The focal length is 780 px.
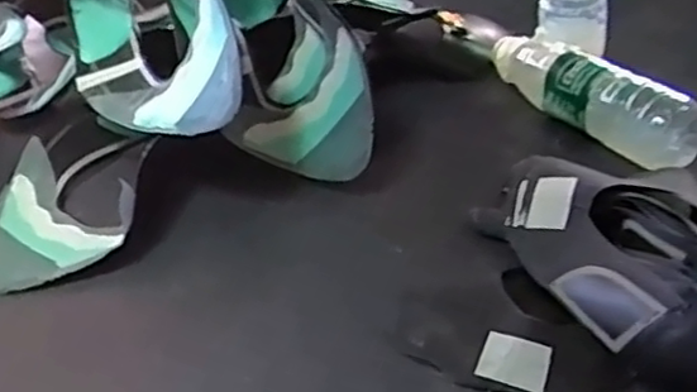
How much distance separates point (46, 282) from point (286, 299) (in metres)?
0.200

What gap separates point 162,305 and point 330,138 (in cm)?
20.4

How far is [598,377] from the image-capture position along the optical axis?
1.623 ft

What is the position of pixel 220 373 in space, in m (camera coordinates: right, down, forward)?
(-0.084, 0.117, 0.514)

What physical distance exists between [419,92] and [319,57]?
0.134m

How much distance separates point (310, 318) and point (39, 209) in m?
0.285

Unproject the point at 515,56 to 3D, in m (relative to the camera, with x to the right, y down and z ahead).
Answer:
(0.161, -0.135, 0.754)

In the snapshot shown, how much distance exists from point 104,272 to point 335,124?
225 mm

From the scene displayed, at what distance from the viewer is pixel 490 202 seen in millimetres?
641

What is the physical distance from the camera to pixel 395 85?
79.7 centimetres

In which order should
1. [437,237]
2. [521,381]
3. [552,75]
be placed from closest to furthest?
1. [521,381]
2. [437,237]
3. [552,75]

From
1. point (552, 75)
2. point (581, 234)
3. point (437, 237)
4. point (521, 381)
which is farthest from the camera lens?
point (552, 75)

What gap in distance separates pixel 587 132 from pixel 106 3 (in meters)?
0.483

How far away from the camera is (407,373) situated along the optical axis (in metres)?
0.515

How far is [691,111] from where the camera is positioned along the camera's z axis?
634 millimetres

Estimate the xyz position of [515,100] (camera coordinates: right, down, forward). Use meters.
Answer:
(0.162, -0.093, 0.758)

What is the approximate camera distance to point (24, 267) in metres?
0.633

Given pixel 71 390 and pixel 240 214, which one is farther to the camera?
pixel 240 214

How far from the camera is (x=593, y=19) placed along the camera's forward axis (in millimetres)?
762

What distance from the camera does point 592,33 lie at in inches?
30.69

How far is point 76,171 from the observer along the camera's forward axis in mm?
730

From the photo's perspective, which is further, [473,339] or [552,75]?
[552,75]

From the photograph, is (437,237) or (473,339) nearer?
(473,339)
